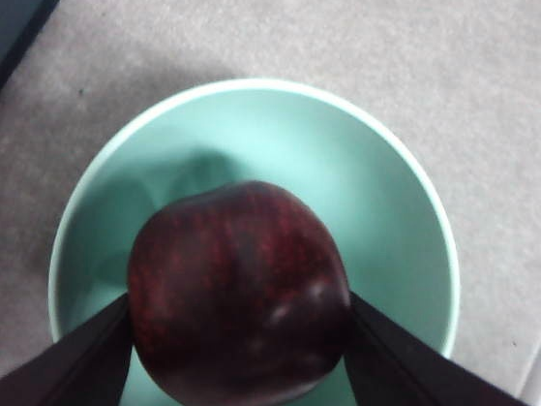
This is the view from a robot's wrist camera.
Please identify which of the bowl at (285, 134) and the apple at (238, 295) is closest to the gripper fingertips.
1. the bowl
2. the apple
Answer: 2.
